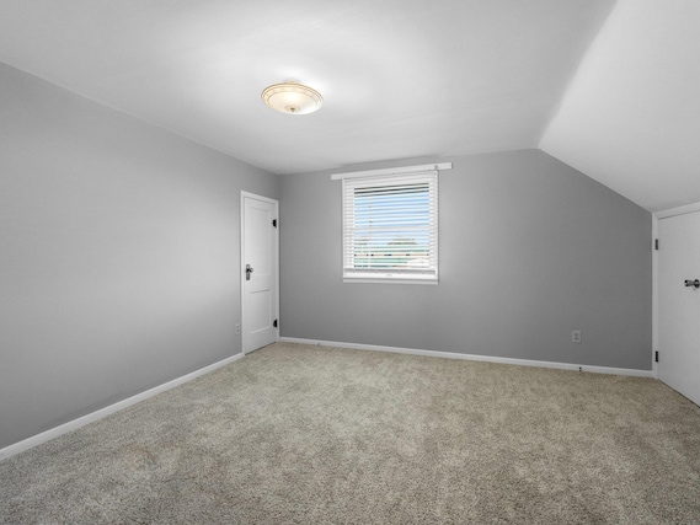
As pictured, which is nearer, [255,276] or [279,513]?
[279,513]

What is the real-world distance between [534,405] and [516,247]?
1.72m

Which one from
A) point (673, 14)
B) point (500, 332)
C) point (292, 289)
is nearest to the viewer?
point (673, 14)

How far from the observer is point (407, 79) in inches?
89.0

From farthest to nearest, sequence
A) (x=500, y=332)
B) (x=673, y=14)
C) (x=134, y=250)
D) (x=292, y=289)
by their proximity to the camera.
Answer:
1. (x=292, y=289)
2. (x=500, y=332)
3. (x=134, y=250)
4. (x=673, y=14)

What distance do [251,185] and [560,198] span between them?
3.67 metres

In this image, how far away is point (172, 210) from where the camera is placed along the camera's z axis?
10.5 feet

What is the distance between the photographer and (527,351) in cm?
368

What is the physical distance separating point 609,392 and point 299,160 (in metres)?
4.08

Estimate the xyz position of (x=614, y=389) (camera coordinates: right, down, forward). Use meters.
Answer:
(2.46, 1.18, 3.00)

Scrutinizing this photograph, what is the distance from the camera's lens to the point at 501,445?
7.00 feet

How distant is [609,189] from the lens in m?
3.37

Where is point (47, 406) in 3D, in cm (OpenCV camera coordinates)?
(-210, 100, 228)

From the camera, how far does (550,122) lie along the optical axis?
2.91 meters

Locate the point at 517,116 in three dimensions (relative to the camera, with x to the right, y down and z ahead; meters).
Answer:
(1.45, -1.27, 2.80)

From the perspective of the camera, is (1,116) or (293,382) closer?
(1,116)

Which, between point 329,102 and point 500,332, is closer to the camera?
point 329,102

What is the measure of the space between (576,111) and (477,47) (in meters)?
1.16

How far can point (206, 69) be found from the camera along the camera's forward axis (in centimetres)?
215

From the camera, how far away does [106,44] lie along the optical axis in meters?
1.93

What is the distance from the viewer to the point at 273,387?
3137mm

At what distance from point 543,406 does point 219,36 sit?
3.50 metres

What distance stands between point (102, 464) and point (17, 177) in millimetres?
1915
